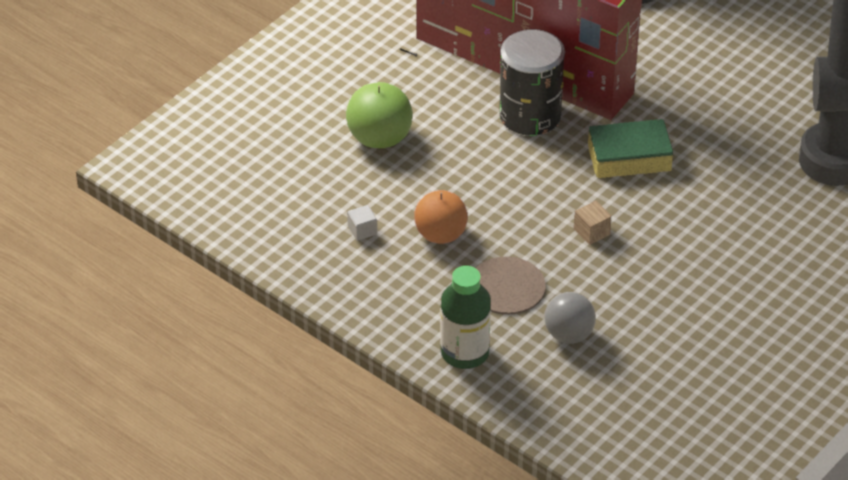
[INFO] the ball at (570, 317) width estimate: 0.05 m
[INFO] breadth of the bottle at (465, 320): 0.05 m
